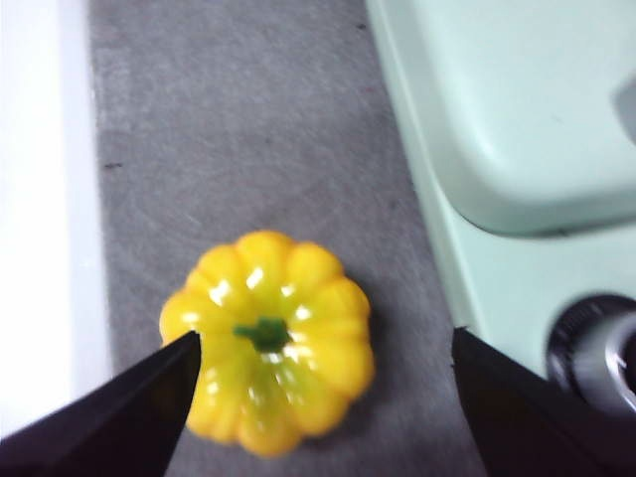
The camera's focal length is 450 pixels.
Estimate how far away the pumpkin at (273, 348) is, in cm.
16.1
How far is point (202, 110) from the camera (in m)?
0.241
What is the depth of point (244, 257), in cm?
16.6
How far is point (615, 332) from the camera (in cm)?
13.6
